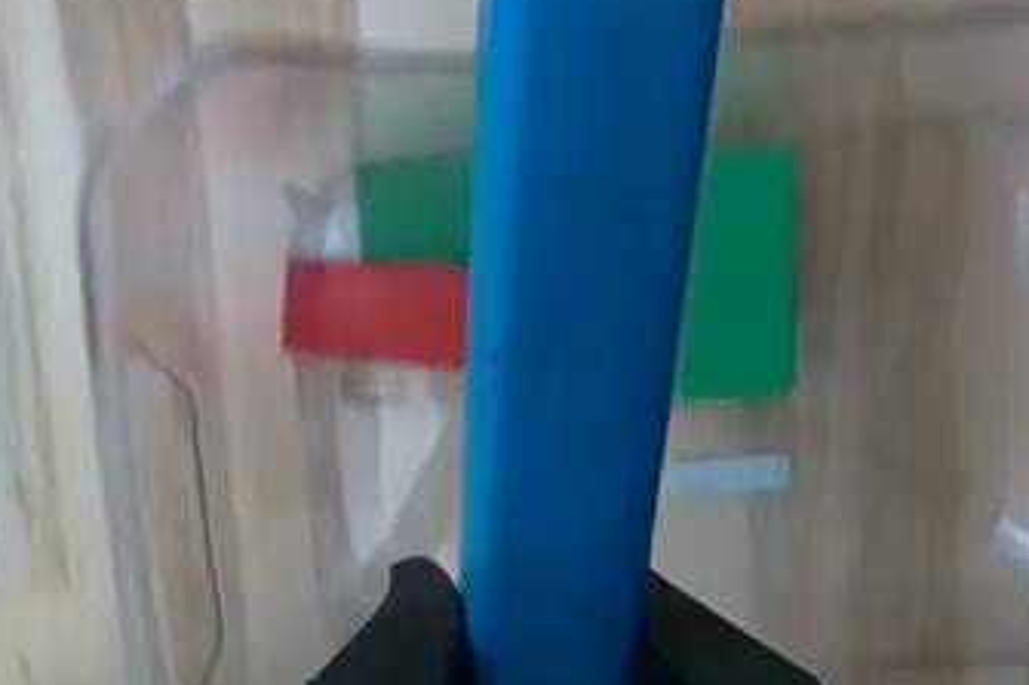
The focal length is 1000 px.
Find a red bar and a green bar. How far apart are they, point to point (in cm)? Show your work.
Red bar: at (373, 311), depth ≈ 24.8 cm
Green bar: at (747, 268), depth ≈ 24.2 cm
Difference across the image ≈ 9.2 cm
Depth difference = 24.8 - 24.2 = 0.6 cm
Straight-line distance = √(difference across the image² + depth difference²) = √(9.2² + 0.6²) = 9.2 cm
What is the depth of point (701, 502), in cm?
27.2
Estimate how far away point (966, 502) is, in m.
0.268
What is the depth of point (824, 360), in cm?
26.2
